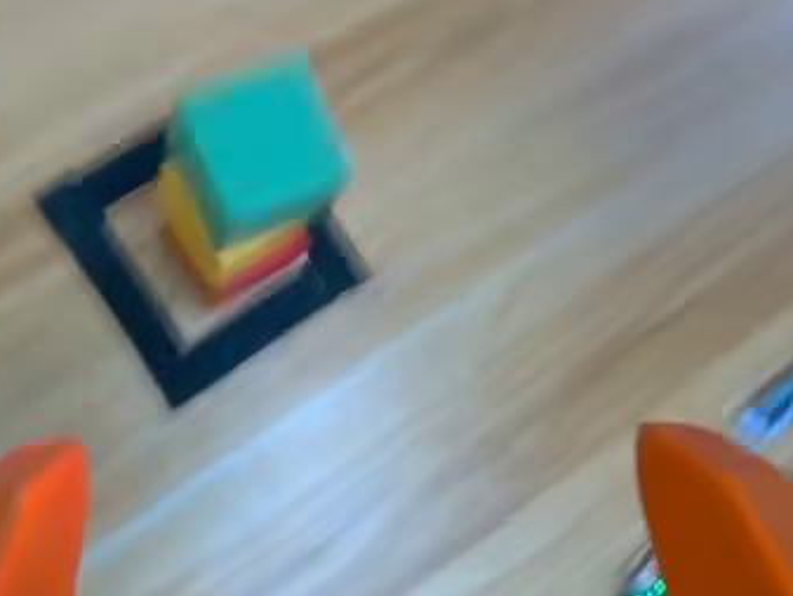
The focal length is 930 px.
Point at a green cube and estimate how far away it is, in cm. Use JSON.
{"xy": [252, 137], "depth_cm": 26.4}
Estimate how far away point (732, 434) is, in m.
0.424
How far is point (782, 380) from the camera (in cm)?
43.2
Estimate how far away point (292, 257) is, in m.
0.376
